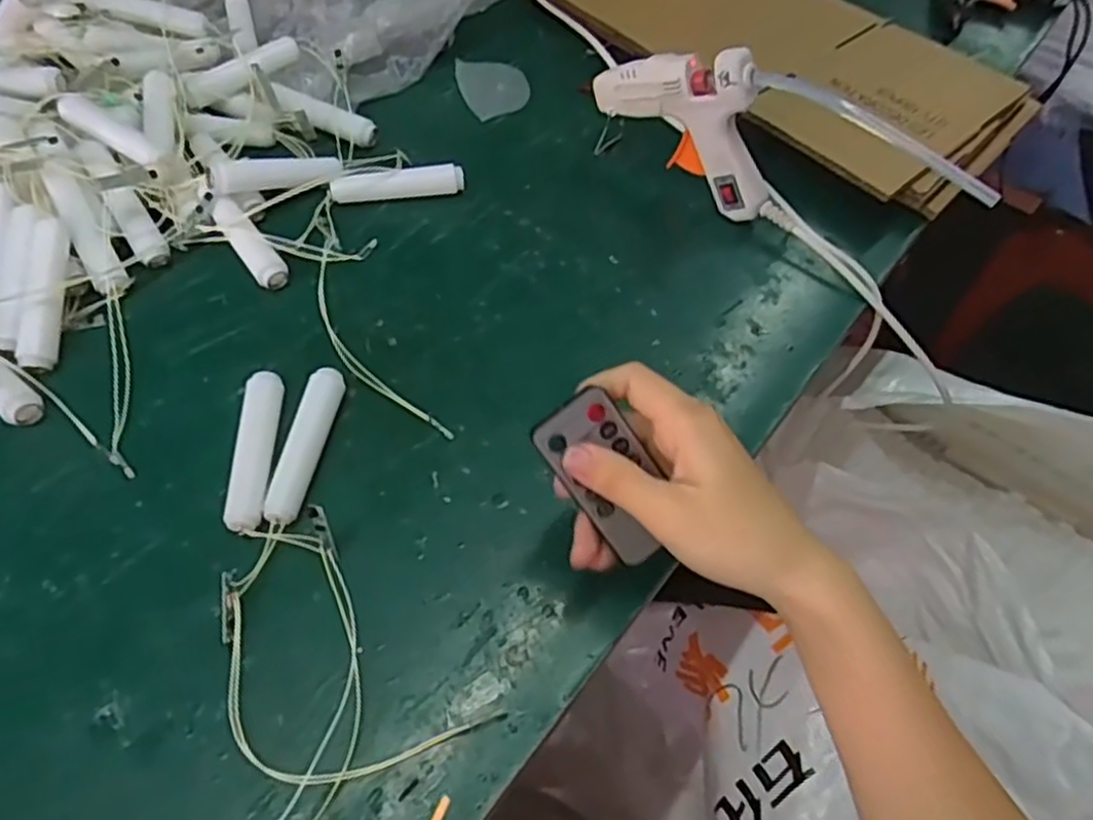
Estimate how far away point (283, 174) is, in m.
0.481
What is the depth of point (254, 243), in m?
0.457
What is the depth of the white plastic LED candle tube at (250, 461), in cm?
39.2
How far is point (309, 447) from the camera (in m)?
0.386
